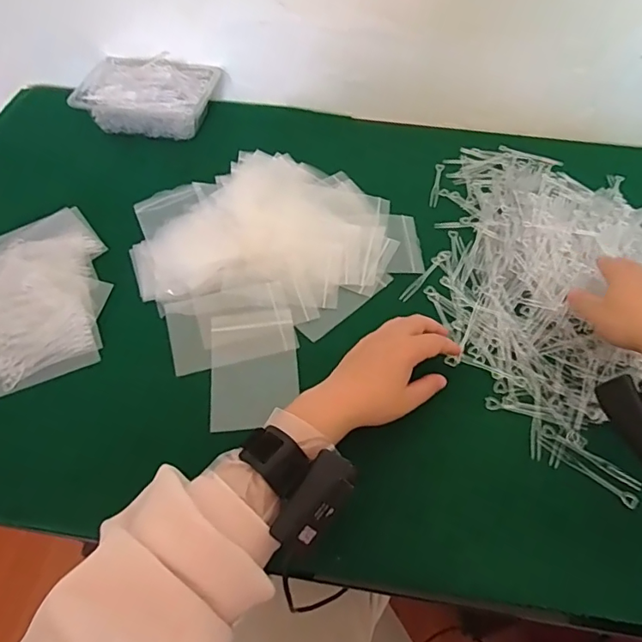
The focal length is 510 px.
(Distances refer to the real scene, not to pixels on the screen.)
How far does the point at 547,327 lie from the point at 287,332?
257 millimetres

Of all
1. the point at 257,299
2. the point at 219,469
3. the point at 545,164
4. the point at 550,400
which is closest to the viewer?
the point at 219,469

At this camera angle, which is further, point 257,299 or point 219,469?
point 257,299

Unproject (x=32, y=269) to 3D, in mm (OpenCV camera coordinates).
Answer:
(-303, -54, 540)

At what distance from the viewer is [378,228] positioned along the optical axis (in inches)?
22.82

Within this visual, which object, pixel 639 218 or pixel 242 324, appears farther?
pixel 639 218

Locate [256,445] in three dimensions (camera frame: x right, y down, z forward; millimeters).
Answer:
(-49, 95, 390)

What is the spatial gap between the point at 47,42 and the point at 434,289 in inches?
41.64

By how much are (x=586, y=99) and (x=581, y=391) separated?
0.434 meters

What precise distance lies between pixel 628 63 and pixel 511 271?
13.09 inches

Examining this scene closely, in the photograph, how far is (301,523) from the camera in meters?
0.353

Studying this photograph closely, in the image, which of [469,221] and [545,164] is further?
[545,164]

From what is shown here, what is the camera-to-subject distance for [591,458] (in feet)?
1.460

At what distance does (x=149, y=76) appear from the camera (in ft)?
2.267

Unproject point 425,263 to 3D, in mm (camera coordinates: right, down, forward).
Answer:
(117, -63, 573)

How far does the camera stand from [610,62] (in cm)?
65.3

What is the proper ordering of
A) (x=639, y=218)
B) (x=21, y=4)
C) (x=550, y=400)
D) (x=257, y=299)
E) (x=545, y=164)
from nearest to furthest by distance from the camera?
(x=550, y=400)
(x=257, y=299)
(x=639, y=218)
(x=545, y=164)
(x=21, y=4)

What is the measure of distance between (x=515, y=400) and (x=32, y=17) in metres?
1.188

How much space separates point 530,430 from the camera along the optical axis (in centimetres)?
45.9

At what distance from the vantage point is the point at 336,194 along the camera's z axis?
2.017 ft

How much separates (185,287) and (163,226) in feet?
0.298

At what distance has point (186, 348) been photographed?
49.9 cm

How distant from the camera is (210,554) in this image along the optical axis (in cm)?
33.4
